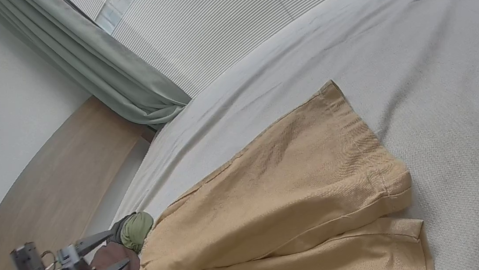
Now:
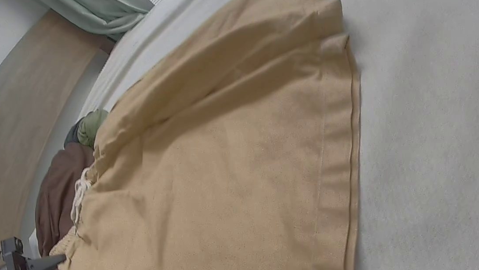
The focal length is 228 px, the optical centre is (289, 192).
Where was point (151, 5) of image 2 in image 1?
[188, 98]
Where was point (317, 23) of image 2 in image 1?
[387, 203]
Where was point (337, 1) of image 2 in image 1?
[406, 173]
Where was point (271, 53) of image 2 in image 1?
[337, 229]
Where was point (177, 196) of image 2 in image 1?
out of view
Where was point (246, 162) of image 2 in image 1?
out of view
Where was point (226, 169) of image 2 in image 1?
out of view
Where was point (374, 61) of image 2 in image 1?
[447, 245]
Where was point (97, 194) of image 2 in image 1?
out of view
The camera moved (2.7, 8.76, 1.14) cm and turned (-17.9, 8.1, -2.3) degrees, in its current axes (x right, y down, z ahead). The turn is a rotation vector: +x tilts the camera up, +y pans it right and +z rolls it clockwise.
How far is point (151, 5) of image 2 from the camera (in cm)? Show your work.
In image 1: (188, 98)
Lens distortion: too large to triangulate
Estimated depth ≈ 90.4 cm
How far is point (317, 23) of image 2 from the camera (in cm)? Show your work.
In image 1: (387, 203)
Lens distortion: too large to triangulate
Estimated depth ≈ 14.9 cm
